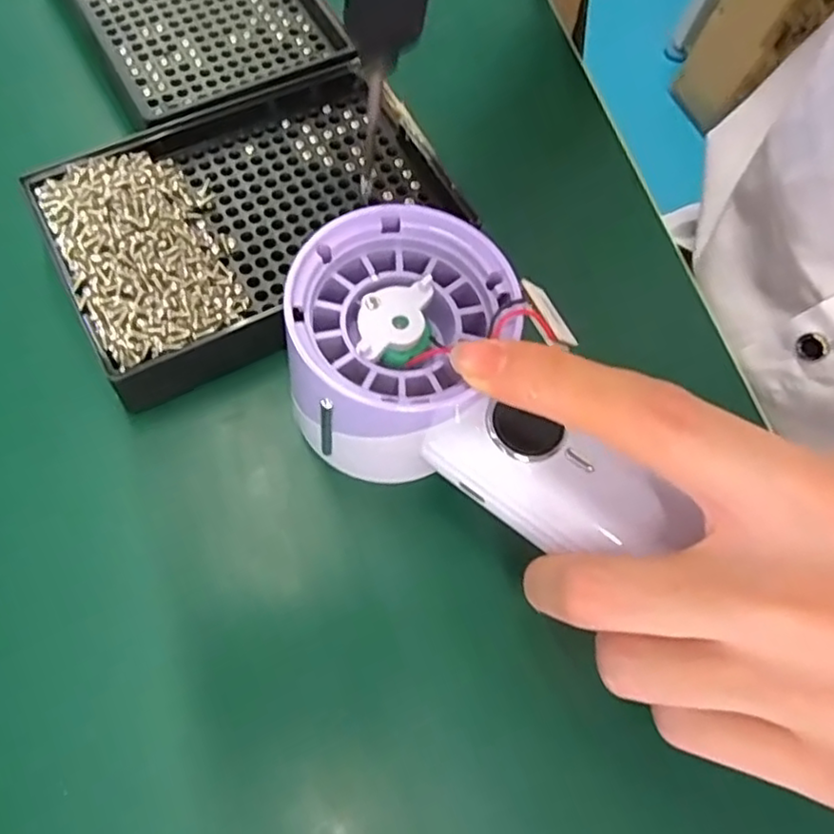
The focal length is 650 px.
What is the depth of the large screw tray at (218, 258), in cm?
22.6
